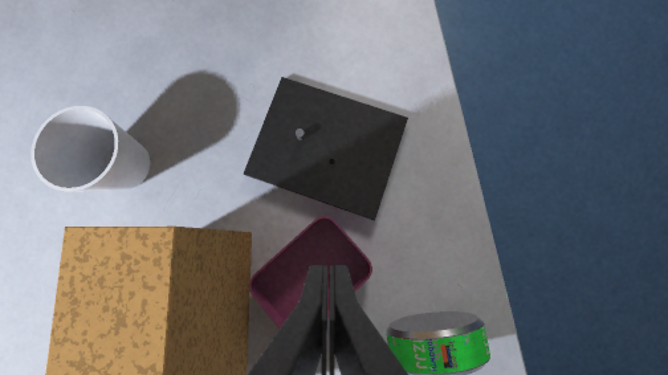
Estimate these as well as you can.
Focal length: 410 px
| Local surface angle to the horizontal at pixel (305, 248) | 0° |
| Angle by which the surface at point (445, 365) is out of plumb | 85° |
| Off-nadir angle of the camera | 7° |
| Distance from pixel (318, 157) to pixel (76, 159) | 0.241 m |
